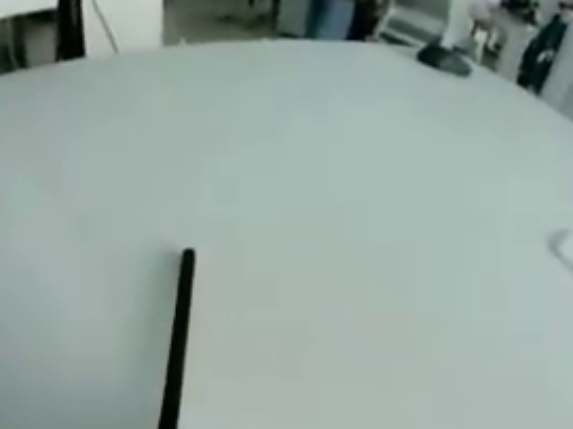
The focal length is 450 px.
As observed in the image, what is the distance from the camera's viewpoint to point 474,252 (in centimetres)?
26.3

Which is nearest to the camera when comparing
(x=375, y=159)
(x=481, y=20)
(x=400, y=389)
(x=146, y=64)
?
(x=400, y=389)

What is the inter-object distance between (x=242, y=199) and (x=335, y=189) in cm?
6.4

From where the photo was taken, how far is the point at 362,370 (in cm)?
17.2

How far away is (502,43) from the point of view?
445.6cm

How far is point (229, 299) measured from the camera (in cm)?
19.0

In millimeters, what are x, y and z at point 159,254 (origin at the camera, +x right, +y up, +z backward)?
(-59, -19, -205)

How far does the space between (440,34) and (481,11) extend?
2.112 feet

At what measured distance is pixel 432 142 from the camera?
39.7 cm

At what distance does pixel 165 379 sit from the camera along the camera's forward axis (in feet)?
0.488

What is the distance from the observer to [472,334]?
0.204 metres

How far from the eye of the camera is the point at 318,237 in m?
0.239

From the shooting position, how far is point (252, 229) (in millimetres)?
234

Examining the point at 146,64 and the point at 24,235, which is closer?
the point at 24,235

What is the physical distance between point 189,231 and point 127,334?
0.072 metres

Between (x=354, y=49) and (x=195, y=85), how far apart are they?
13.74 inches

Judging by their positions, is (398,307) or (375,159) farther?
(375,159)

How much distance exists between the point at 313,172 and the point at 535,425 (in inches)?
7.95

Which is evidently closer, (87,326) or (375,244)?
(87,326)

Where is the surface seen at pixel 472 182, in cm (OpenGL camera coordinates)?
(15.3, 3.1, -34.6)

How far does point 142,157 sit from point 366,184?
148 mm

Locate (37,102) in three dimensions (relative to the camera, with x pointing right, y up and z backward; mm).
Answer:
(-207, 106, -340)

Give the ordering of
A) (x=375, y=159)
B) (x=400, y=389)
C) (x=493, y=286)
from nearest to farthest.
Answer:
(x=400, y=389)
(x=493, y=286)
(x=375, y=159)
